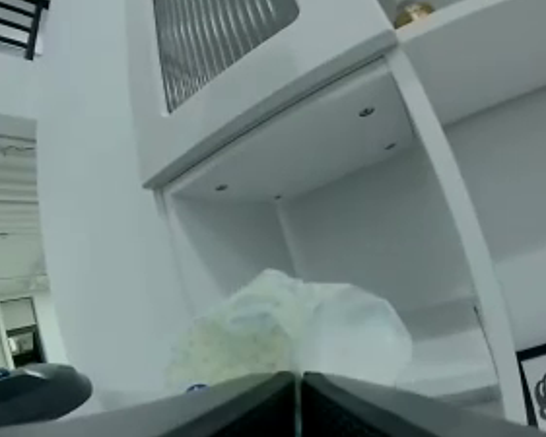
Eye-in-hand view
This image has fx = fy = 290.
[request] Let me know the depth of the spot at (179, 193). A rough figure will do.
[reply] 13 inches
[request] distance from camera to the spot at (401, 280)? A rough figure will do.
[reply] 16 inches
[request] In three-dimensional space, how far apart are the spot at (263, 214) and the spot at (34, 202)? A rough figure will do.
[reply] 127 inches
